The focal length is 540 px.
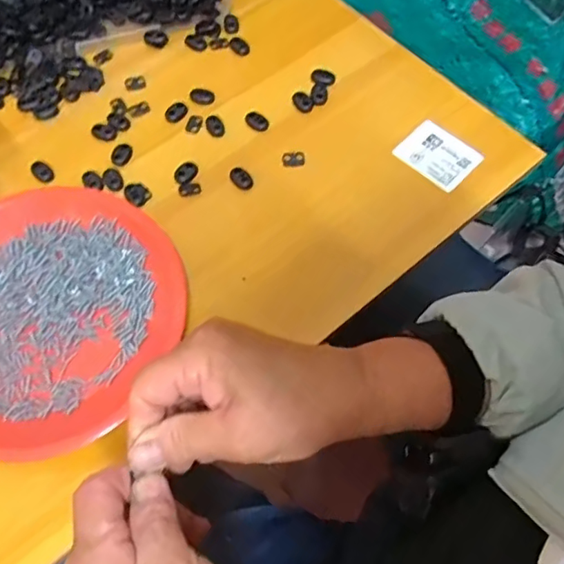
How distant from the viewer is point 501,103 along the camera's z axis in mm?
811

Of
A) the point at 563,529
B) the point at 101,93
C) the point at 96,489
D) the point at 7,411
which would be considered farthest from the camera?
the point at 101,93

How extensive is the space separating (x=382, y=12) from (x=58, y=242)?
666mm

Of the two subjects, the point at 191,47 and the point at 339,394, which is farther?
the point at 191,47

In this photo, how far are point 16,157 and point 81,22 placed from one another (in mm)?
147

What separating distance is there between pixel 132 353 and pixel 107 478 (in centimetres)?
12.8

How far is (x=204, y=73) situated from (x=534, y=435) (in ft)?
1.292

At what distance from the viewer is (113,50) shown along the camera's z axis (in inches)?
19.73

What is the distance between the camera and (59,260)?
1.301 ft

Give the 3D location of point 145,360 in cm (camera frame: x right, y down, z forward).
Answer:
(-9.4, 5.4, 36.7)

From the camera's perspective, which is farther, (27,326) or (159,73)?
(159,73)

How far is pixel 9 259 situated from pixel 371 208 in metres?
0.281

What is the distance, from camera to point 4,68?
48.2 centimetres

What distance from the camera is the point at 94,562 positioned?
0.736 ft

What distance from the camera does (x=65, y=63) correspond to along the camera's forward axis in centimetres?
48.7

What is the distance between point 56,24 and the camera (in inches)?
19.25

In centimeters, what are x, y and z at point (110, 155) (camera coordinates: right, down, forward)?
(-14.2, -10.4, 44.7)

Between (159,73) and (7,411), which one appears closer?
(7,411)

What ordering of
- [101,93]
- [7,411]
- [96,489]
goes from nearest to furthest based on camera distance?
[96,489] < [7,411] < [101,93]

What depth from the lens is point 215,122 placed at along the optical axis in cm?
46.1

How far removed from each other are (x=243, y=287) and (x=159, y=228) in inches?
2.98

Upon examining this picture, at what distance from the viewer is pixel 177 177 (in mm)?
437

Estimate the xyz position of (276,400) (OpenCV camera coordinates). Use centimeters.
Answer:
(-0.3, 5.5, 24.9)
